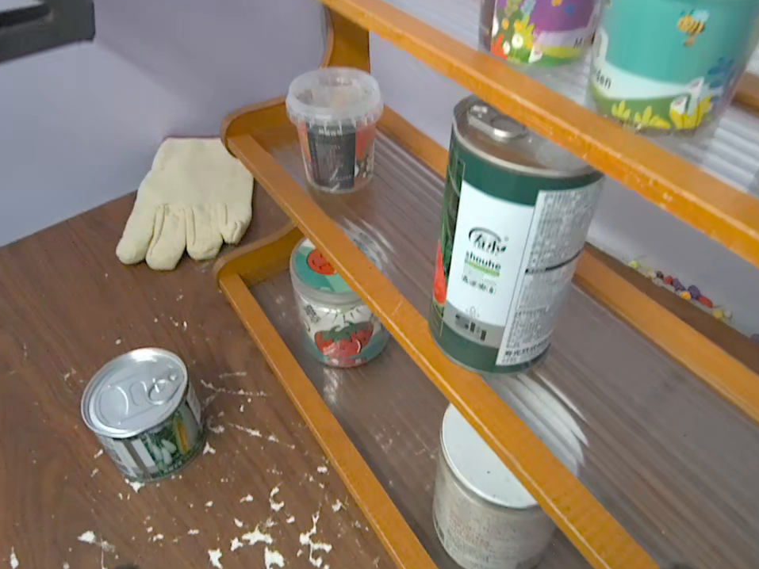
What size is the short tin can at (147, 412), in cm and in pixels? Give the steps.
Real size ≈ 9.4 cm
Edges: (111, 360), (184, 464)
Apparent size = sqrt((184 - 111)^2 + (464 - 360)^2) = 127 px
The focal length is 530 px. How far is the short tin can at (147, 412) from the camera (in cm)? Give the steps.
Depth = focal length * real size / apparent size = 530 * 9.4 / 127 = 39.2 cm
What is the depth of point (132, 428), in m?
0.383
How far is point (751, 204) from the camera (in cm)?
17.4
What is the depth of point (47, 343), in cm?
51.4
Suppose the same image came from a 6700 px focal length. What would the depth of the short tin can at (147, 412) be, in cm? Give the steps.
Depth = focal length * real size / apparent size = 6700 * 9.4 / 127 = 495.9 cm
